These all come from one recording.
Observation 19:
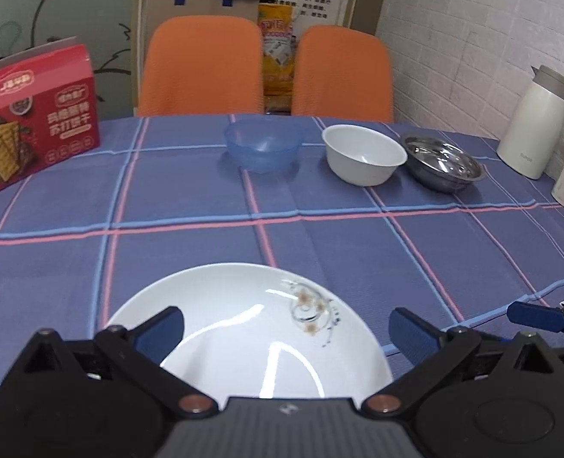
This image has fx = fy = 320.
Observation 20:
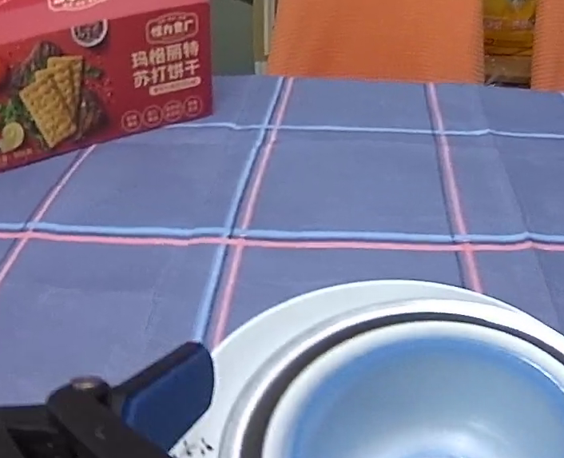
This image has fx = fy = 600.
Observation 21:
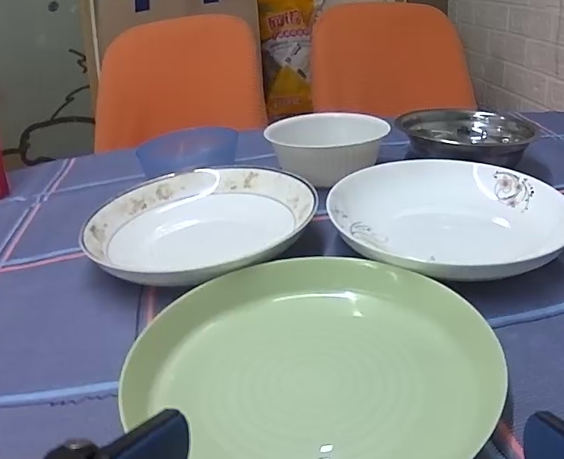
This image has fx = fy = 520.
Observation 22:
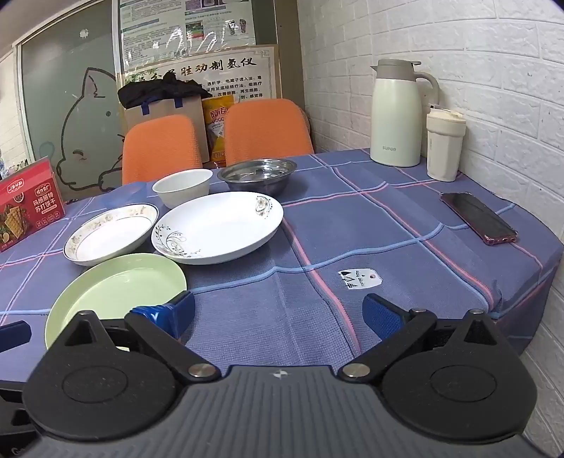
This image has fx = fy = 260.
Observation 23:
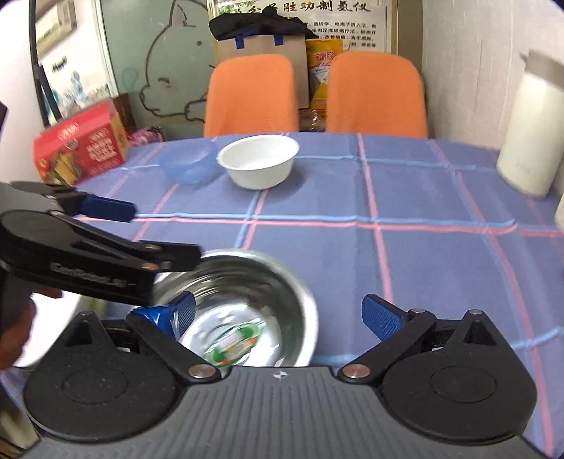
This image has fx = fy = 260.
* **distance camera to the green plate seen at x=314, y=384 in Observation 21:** 240 mm.
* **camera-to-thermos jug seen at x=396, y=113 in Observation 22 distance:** 509 mm.
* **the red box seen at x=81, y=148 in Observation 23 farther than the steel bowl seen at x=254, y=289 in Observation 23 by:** 229 mm.
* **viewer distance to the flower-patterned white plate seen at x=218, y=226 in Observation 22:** 374 mm.
